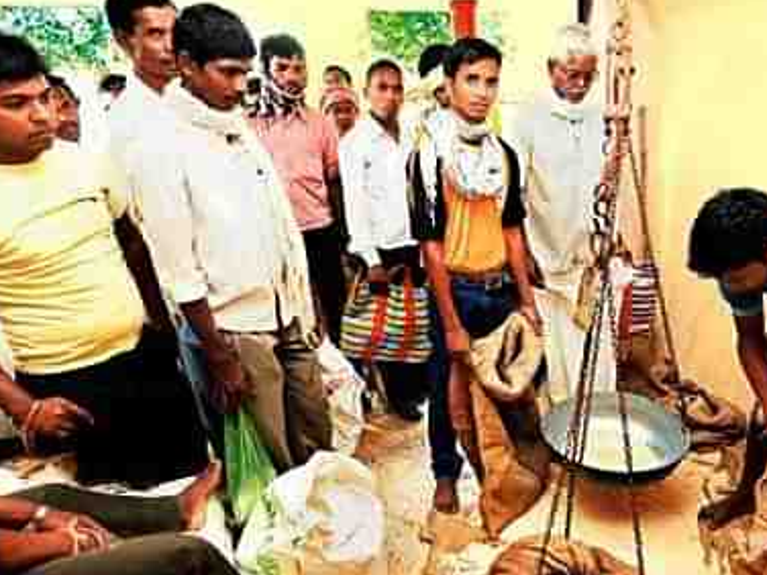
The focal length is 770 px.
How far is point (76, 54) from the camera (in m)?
3.202
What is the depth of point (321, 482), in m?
1.993
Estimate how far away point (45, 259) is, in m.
1.808
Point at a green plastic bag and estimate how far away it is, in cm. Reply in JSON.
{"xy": [245, 463], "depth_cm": 215.9}
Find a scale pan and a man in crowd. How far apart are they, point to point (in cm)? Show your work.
Scale pan: pixel (608, 437), depth ≈ 269.9 cm
Man in crowd: pixel (468, 239), depth ≈ 243.2 cm
Difference in the image plane ≈ 81.9 cm
Depth difference = 269.9 − 243.2 = 26.7 cm
Total distance = √(difference in the image plane² + depth difference²) = √(81.9² + 26.7²) = 86.1 cm
